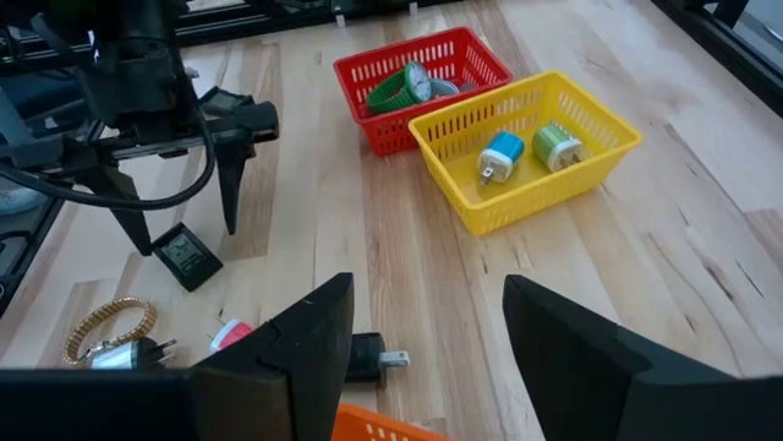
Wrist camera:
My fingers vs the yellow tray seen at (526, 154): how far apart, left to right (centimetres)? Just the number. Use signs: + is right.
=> +11.7
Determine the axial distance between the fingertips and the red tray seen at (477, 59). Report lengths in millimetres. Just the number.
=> 352
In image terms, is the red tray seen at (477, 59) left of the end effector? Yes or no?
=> No.
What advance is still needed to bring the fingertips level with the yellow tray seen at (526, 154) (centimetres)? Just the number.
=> 28.0
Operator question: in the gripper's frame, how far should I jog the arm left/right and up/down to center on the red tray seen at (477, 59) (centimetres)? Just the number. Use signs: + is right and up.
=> (+7.9, +7.0)
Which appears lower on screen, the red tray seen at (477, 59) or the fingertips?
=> The fingertips.
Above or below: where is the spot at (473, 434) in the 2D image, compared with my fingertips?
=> Below.
